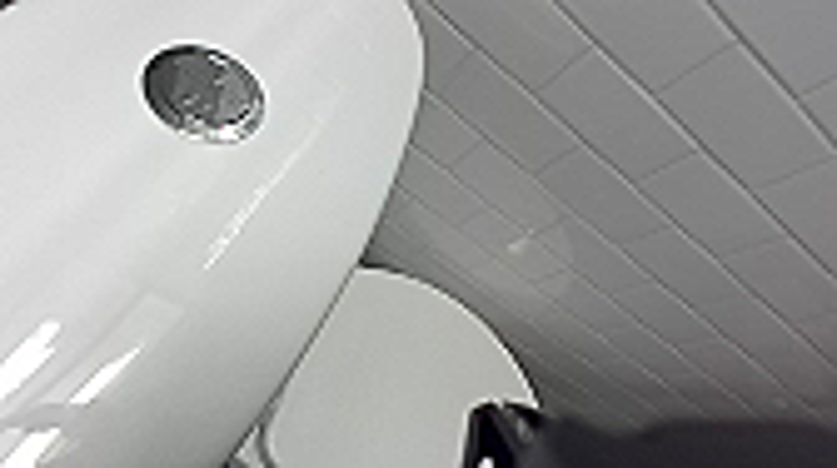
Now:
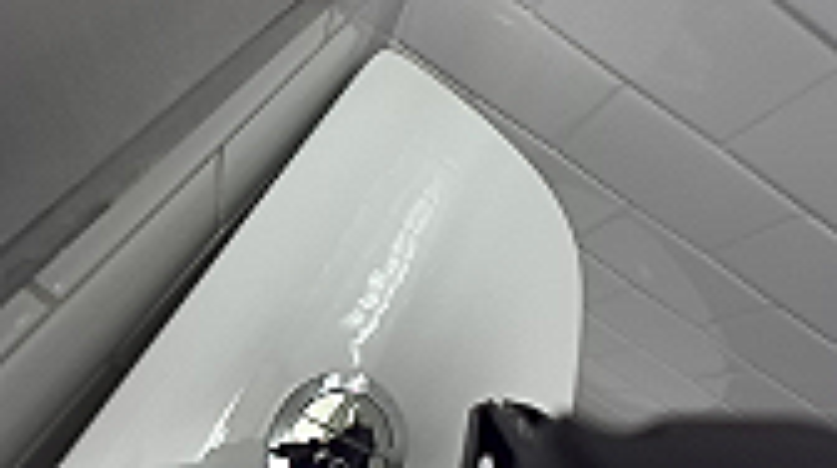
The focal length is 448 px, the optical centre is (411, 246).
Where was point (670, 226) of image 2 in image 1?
[504, 66]
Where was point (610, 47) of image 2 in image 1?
out of view
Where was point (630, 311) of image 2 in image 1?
[478, 162]
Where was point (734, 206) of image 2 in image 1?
[547, 40]
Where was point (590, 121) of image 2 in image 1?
out of view
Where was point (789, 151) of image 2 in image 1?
out of view
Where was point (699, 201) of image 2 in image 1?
[524, 37]
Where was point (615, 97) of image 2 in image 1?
out of view
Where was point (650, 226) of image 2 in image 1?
[489, 67]
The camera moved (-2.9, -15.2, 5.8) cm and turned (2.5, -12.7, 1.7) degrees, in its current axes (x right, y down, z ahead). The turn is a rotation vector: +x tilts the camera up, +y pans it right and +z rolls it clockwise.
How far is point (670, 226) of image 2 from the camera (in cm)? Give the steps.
In image 1: (504, 66)
Lens distortion: small
Corrected for the turn = (504, 66) rotated by (-2.5, 12.7, -1.7) degrees = (606, 72)
Disparity in y = 72 − 226 = -154 px
Pixels from centre = 72 − 246 = -174 px
Depth = (focal length × move down − pixels from centre × move ahead) / disparity = (448 × (-15.2) − (-174) × 5.8) / (-154) = (-6809.6 − (-1009.2)) / (-154) = -5800.4 / (-154) = 37.7 cm
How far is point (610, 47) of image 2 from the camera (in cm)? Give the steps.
In image 1: out of view, so can't triangulate
Depth by eye ≈ 29.8 cm
